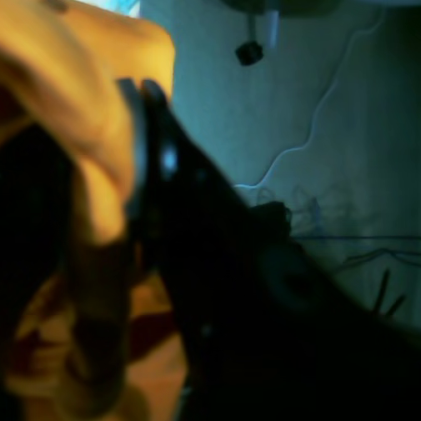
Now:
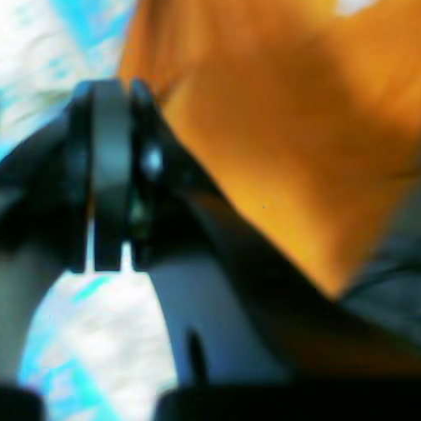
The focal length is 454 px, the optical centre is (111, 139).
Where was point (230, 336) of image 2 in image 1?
on the gripper
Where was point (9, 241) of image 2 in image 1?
on the gripper
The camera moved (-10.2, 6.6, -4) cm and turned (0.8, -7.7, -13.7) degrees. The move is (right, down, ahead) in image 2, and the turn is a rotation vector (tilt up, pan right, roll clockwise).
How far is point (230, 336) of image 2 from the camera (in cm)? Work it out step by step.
Same point in image 1: it moves with the camera, so can't triangulate
Depth ≈ 6.4 cm
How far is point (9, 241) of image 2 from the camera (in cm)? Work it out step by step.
Same point in image 1: it moves with the camera, so can't triangulate
Depth ≈ 7.6 cm
